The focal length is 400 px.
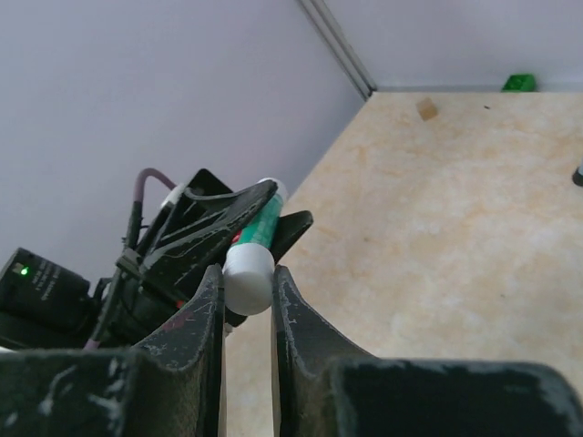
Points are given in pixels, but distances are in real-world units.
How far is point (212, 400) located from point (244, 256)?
0.079m

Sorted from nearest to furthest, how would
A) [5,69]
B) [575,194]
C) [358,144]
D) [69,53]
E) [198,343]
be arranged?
[198,343] < [575,194] < [5,69] < [69,53] < [358,144]

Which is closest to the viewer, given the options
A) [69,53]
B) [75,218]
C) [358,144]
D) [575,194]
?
[575,194]

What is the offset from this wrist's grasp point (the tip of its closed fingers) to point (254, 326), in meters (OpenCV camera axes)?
(-0.048, 0.159, 0.507)

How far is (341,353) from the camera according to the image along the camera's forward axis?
7.4cm

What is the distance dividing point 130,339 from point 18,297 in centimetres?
7.5

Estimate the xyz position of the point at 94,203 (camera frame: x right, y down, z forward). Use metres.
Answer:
(-0.349, -0.027, 0.671)

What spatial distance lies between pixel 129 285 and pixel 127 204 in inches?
19.45

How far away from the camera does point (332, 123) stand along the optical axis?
2.946 ft

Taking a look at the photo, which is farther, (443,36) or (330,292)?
(443,36)

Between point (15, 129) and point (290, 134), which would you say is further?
point (290, 134)

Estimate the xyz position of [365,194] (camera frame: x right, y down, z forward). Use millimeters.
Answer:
(125, -41, 686)

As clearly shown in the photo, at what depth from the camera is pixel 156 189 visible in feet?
2.373

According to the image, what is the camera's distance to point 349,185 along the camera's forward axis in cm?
72.7

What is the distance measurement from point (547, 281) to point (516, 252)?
0.049 meters

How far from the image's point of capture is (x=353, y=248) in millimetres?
628

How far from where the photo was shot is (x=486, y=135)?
0.604m

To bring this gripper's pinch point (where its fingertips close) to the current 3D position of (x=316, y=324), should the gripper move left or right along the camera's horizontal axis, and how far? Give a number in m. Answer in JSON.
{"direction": "right", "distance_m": 0.020}

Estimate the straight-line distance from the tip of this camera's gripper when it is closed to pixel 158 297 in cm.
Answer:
9.7

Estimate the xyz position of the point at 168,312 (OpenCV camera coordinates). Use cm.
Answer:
(-7.3, 5.6, 22.9)

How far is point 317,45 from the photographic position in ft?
2.714

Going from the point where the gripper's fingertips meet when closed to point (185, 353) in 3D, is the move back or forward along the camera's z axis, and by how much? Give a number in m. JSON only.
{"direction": "back", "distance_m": 0.077}

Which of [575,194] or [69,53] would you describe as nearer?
[575,194]

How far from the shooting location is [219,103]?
0.746 metres

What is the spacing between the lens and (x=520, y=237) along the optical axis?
478 millimetres

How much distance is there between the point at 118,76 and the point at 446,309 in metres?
0.609

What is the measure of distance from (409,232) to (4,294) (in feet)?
1.616
